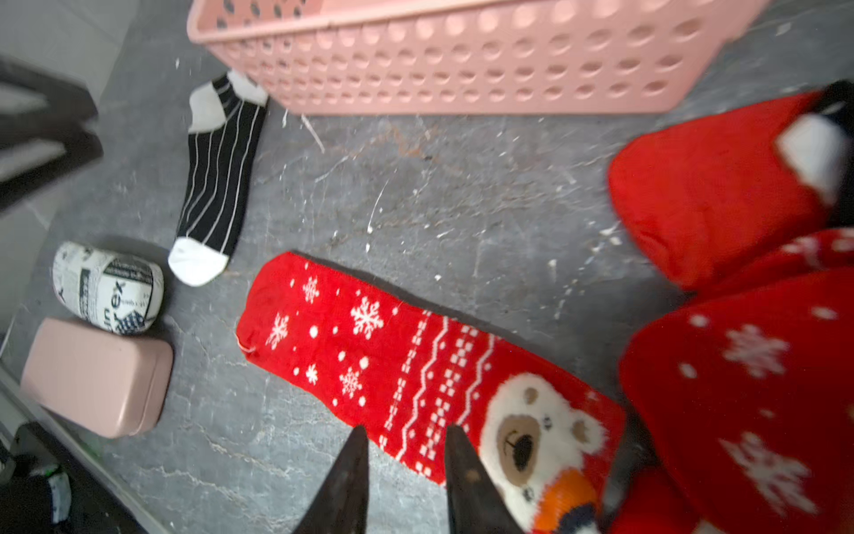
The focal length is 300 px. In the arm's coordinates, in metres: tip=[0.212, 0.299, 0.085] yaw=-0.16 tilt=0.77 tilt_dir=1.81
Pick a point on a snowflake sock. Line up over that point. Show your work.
Snowflake sock: at (407, 373)
Going straight down, the gripper lands at: (458, 401)
Gap right in the picture: about -0.028 m
Gap up in the picture: about 0.013 m
Picture right, in the arm's axes = (cos(yaw), sin(yaw)) = (cos(-0.16), sin(-0.16)) = (0.987, -0.159)
Picture up, in the arm's axes = (-sin(yaw), cos(yaw)) = (0.159, 0.987)
Move = gap right * picture right + gap up * picture up = -0.028 * (0.987, -0.159) + 0.013 * (0.159, 0.987) = (-0.026, 0.017) m
Target = tip + move = (0.212, 0.299) + (-0.026, 0.017) = (0.186, 0.316) m
Distance to move = sqrt((-0.026)^2 + 0.017^2) = 0.031 m
Lined up before the move (within 0.02 m)? 0.031 >= 0.02, so no
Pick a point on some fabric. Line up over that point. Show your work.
Fabric: at (710, 199)
Going straight down, the gripper lands at: (458, 401)
Gap right in the picture: about 0.119 m
Gap up in the picture: about 0.088 m
Picture right, in the arm's axes = (cos(yaw), sin(yaw)) = (cos(-0.16), sin(-0.16)) = (0.987, -0.159)
Picture up, in the arm's axes = (-sin(yaw), cos(yaw)) = (0.159, 0.987)
Move = gap right * picture right + gap up * picture up = 0.119 * (0.987, -0.159) + 0.088 * (0.159, 0.987) = (0.131, 0.068) m
Target = tip + move = (0.212, 0.299) + (0.131, 0.068) = (0.343, 0.367) m
Distance to move = sqrt(0.131^2 + 0.068^2) = 0.148 m
Lined up before the move (within 0.02 m)? 0.148 >= 0.02, so no
